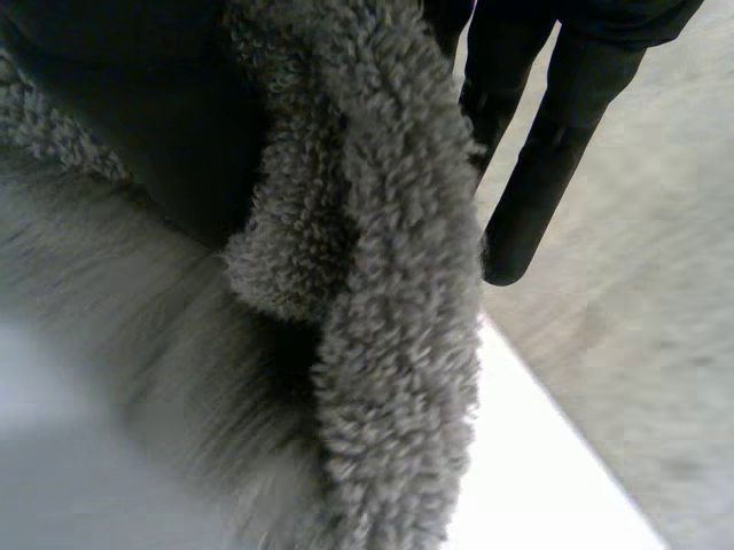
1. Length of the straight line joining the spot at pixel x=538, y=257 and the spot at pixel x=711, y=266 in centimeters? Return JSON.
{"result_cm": 19.7}
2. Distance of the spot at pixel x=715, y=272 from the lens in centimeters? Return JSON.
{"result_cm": 52.1}
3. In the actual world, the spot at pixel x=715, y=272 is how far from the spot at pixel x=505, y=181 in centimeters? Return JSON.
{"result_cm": 28.7}
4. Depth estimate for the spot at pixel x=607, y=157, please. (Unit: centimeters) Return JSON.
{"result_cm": 61.0}
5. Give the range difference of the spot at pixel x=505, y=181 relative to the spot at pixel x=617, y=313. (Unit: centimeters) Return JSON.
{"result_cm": 11.2}
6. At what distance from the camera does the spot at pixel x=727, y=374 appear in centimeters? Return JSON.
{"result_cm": 49.8}
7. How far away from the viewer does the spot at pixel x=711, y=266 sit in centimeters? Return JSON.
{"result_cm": 52.4}
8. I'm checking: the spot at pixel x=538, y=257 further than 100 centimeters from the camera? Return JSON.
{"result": false}
